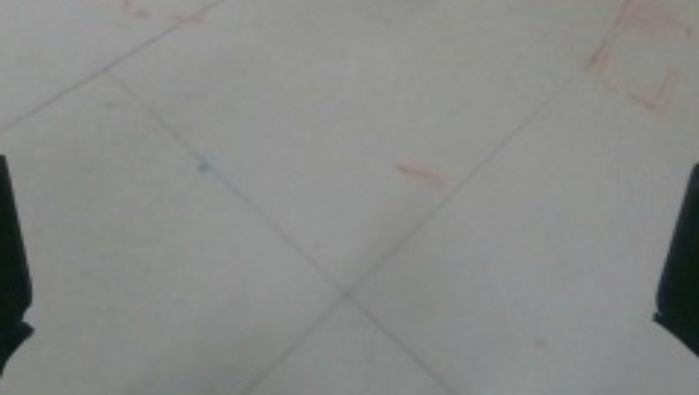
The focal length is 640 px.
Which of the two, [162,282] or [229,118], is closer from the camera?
[162,282]

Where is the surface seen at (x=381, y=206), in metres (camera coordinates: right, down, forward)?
(0.008, 0.002, 0.166)

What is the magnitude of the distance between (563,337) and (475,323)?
0.022 m

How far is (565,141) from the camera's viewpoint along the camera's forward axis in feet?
0.621

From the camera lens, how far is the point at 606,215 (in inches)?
7.00

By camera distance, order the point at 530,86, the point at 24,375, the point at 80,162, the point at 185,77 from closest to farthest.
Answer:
the point at 24,375, the point at 80,162, the point at 185,77, the point at 530,86

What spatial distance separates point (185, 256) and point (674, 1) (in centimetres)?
19.2

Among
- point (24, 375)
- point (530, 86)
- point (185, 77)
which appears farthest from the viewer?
point (530, 86)

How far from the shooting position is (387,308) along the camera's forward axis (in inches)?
5.94

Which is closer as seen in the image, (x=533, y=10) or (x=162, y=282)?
(x=162, y=282)

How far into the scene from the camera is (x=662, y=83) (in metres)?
0.210

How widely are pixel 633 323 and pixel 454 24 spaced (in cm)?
10.4

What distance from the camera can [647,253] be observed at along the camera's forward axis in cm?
17.3

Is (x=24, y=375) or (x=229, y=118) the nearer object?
(x=24, y=375)

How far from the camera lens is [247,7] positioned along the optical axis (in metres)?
0.196

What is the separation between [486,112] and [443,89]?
0.014 meters

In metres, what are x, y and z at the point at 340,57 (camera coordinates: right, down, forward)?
(-0.003, -0.041, 0.191)

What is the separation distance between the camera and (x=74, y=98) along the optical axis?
0.548ft

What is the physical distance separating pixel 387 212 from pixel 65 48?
3.96 inches

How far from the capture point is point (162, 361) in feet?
0.440

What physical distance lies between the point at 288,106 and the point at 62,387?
93 mm

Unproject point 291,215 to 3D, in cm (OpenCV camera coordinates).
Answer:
(-1.5, 0.5, 16.0)

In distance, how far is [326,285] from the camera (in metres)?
0.151
